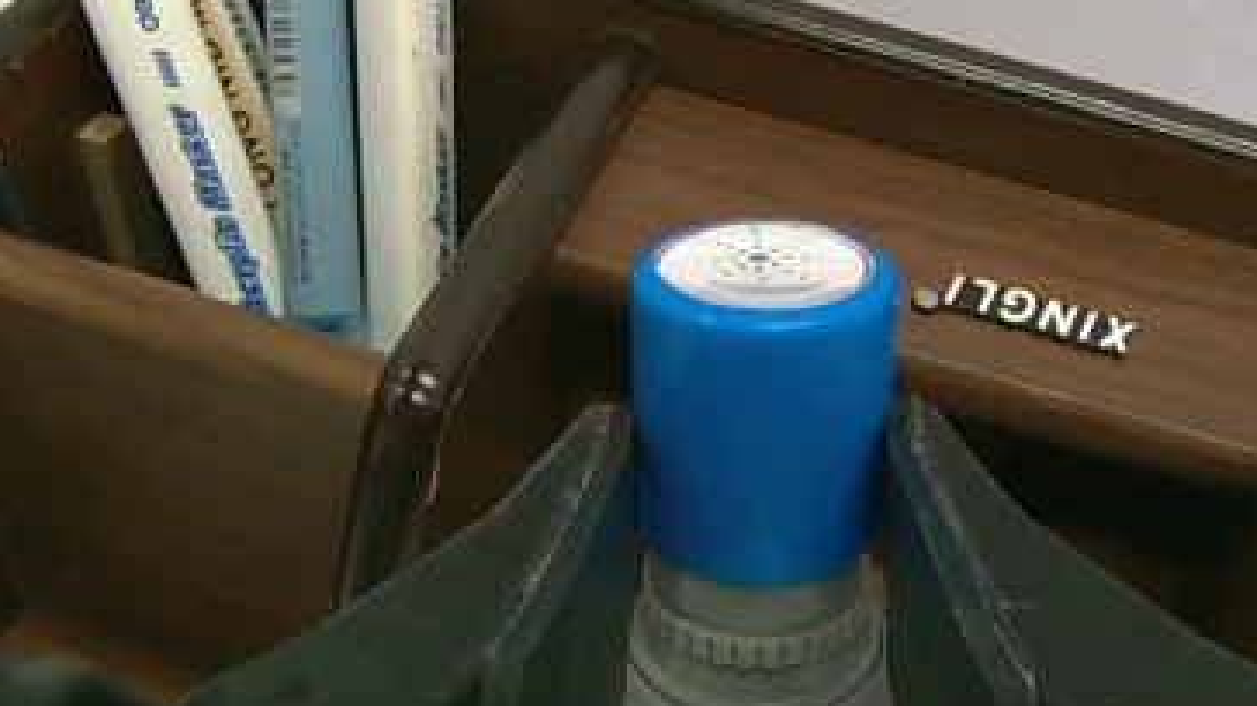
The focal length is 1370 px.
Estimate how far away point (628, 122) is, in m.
0.19
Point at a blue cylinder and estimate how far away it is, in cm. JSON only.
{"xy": [760, 316], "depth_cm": 12.8}
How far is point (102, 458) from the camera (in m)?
0.17
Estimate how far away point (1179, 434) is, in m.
0.17
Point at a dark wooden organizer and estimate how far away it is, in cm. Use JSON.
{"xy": [22, 448], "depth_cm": 17.7}
